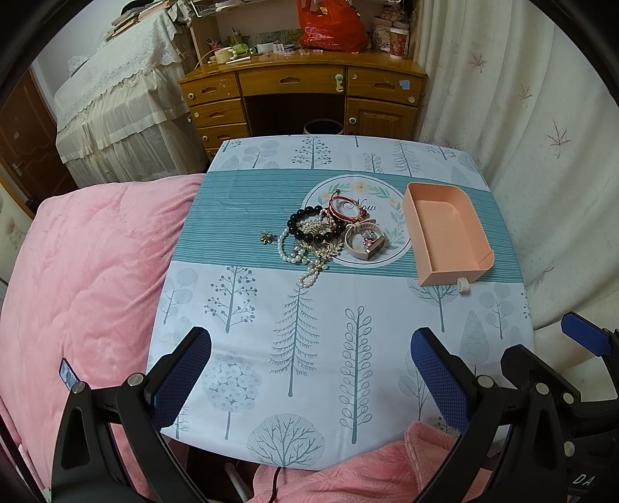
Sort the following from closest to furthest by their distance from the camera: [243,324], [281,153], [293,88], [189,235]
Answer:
1. [243,324]
2. [189,235]
3. [281,153]
4. [293,88]

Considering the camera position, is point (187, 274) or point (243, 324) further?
point (187, 274)

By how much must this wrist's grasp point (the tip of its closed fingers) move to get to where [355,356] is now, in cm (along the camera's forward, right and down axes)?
(16.4, 6.3, 9.0)

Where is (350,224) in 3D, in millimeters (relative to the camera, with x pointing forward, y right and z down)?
(371, 67, -61)

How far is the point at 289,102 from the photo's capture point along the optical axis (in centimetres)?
121.8

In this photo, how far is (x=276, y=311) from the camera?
33.1 cm

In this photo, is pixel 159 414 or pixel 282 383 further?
pixel 282 383

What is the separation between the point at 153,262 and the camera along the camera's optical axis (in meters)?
0.547

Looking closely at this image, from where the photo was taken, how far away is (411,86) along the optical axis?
0.743 meters

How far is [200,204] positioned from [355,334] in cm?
38.0

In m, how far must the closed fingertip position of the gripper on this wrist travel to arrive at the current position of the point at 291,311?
0.203

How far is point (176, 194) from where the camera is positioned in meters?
0.638

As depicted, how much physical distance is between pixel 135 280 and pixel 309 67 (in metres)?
1.024

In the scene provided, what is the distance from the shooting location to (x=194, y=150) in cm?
125.0

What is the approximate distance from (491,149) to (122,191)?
1.247 metres

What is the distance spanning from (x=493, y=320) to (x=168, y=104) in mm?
1559

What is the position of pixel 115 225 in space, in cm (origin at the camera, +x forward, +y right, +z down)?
(60.8, -66.0, -12.6)

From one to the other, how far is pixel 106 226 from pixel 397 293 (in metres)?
0.910

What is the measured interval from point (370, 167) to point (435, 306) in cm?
30.6

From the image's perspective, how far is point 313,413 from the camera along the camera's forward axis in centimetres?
26.3

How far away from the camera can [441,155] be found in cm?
47.9

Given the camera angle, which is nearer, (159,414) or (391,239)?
(159,414)

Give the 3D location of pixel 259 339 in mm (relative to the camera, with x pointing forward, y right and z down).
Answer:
(313, -67, 106)

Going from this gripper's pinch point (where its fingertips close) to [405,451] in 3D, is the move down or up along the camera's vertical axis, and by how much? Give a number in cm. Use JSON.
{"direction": "down", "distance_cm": 14.9}

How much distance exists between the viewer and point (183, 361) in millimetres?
82

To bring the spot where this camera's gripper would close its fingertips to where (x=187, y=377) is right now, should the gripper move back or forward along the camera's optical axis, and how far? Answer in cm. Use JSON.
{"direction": "back", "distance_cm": 4.7}

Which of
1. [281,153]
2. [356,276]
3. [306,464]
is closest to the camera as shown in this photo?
[306,464]
